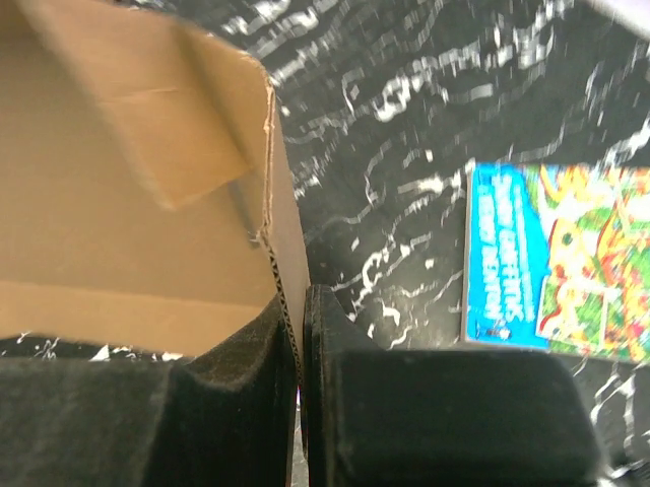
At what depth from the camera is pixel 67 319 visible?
1.123 ft

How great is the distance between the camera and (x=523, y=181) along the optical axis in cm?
28.5

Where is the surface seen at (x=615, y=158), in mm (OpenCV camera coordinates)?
(219, -67, 299)

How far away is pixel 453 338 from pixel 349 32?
28.9cm

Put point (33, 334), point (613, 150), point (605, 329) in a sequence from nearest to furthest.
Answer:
point (605, 329), point (613, 150), point (33, 334)

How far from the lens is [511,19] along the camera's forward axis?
344 mm

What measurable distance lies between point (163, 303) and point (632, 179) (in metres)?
0.357

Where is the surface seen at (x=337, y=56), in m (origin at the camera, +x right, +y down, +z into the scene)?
(0.011, -0.177, 0.369)

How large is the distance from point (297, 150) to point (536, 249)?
0.206 m

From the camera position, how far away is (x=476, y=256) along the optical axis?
27.4 centimetres

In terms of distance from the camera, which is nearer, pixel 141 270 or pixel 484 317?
pixel 484 317

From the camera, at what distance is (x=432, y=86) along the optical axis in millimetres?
343

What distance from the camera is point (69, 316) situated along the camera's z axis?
0.342 m

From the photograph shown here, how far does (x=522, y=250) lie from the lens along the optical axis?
27.0cm

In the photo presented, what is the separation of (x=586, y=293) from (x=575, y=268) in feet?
0.057

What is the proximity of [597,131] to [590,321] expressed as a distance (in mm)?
154

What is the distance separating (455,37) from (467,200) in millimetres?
156

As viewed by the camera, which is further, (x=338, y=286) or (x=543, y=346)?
(x=338, y=286)

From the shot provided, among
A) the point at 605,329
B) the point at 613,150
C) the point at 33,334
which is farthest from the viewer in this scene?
the point at 33,334

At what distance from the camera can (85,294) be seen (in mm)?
332

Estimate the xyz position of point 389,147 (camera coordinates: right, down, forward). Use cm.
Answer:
(5.4, -8.4, 33.6)

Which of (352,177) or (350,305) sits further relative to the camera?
(352,177)

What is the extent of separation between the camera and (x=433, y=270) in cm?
30.4
